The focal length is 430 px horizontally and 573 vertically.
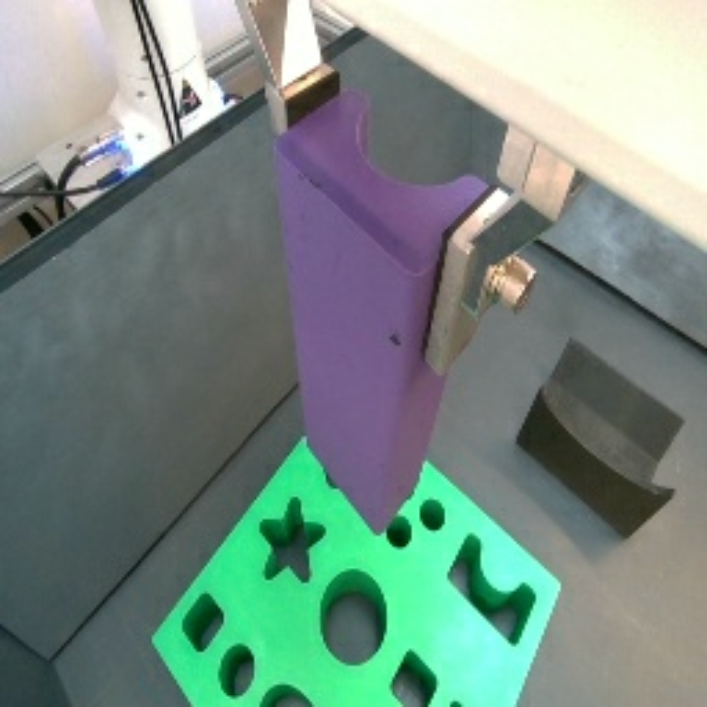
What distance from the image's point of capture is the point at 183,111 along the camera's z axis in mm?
554

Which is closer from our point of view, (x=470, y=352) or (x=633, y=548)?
(x=633, y=548)

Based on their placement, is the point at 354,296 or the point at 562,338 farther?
the point at 562,338

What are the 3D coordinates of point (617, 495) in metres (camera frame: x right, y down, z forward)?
(0.248, 0.095, 0.390)

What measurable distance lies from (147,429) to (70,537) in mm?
90

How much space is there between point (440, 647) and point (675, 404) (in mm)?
353

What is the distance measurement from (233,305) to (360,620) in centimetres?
25.8

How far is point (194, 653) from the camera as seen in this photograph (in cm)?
32.4

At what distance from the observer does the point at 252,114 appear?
17.89 inches

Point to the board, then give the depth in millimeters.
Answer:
(280,622), 333 millimeters

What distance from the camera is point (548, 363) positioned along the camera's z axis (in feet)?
1.650

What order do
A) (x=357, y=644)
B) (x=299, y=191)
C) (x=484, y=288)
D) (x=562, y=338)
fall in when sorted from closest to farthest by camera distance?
(x=484, y=288) → (x=299, y=191) → (x=357, y=644) → (x=562, y=338)

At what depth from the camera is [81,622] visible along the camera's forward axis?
374 millimetres

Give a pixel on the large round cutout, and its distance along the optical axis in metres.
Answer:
(357, 622), 0.375 metres

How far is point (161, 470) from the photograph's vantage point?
0.409 metres

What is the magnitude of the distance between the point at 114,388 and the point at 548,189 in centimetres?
38.9

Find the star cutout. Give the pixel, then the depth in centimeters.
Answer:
(296, 539), 41.1 centimeters

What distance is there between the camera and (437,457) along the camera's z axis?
45.0cm

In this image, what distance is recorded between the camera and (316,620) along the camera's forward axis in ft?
1.095

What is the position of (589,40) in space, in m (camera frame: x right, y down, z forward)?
(0.036, -0.035, 0.063)
